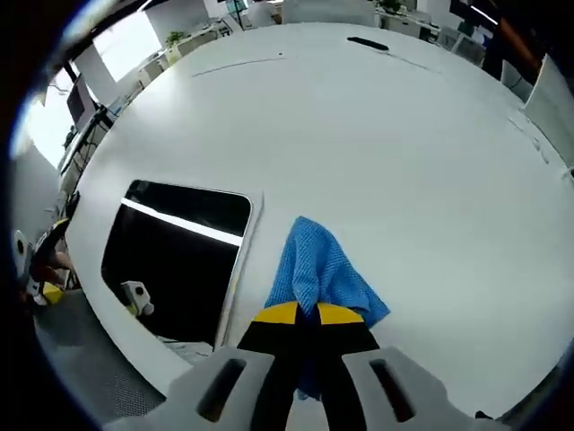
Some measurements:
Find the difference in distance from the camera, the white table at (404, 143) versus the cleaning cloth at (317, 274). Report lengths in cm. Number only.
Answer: 5.4
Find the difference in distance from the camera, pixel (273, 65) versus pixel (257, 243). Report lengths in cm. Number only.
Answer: 13.5
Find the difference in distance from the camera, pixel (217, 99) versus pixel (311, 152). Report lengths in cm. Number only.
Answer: 7.5
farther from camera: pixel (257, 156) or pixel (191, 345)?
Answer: pixel (257, 156)
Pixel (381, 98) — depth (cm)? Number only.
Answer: 20.0
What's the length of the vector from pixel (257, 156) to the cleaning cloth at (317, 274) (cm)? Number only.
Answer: 12.4
